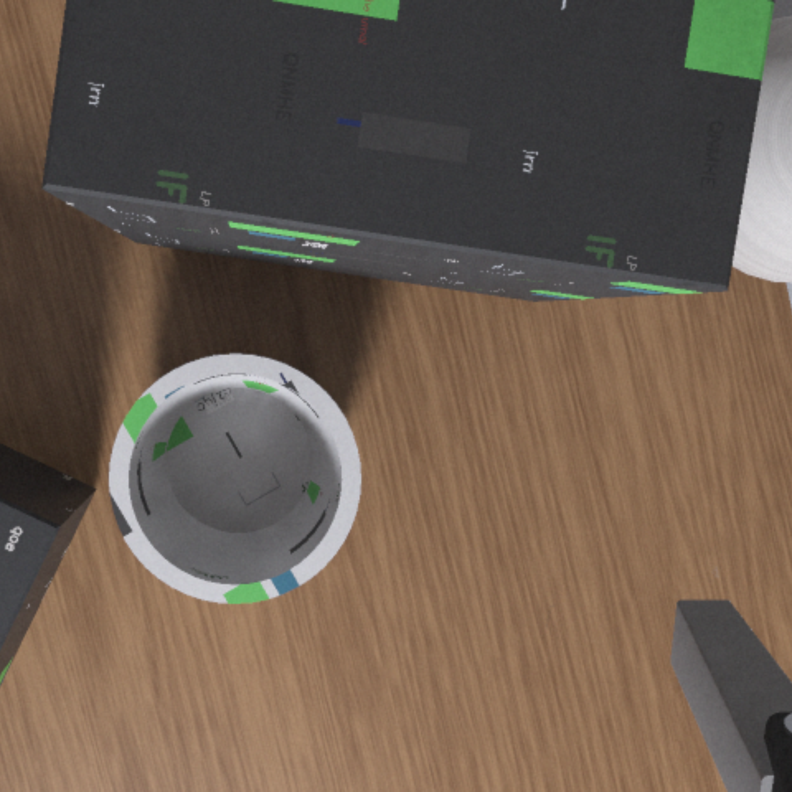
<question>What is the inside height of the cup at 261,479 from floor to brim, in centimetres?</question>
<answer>3.9 centimetres</answer>
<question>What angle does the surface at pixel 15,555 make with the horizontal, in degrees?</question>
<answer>0°</answer>
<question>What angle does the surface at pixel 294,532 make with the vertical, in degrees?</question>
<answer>11°</answer>
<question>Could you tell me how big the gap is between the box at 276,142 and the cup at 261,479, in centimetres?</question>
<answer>2.4 centimetres</answer>
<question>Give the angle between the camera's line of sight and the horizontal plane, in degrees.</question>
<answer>83°</answer>
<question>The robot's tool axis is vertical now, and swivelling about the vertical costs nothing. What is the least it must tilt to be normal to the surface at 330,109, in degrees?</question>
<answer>0°</answer>
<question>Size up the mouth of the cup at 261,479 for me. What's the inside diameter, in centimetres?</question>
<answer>5.1 centimetres</answer>
